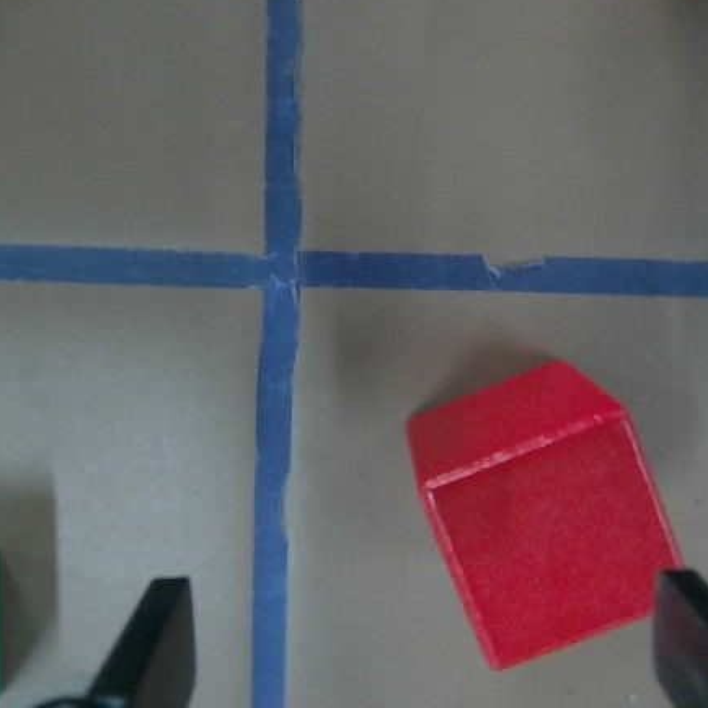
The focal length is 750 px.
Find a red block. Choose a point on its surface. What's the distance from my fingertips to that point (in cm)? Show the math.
Where the fingertips would meet: at (419, 594), depth ≈ 16.0 cm
Red block: at (534, 480), depth ≈ 16.6 cm
Ahead = object depth − fingertip depth = 16.6 − 16.0 = 0.6 cm
Right of the fingertips ≈ 2.6 cm
Down from the fingertips ≈ -2.3 cm
Total distance = √(ahead² + right² + down²) = √(0.6² + 2.6² + (-2.3)²) = 3.5 cm
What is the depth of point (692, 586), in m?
0.14
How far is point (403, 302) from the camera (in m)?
0.20
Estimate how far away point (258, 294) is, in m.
0.20
